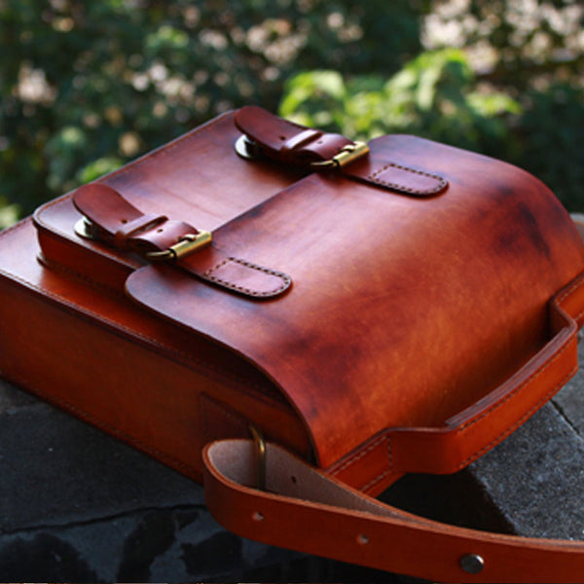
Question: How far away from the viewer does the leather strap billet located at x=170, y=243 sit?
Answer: 664 millimeters

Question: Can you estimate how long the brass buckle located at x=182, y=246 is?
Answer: 33 millimeters

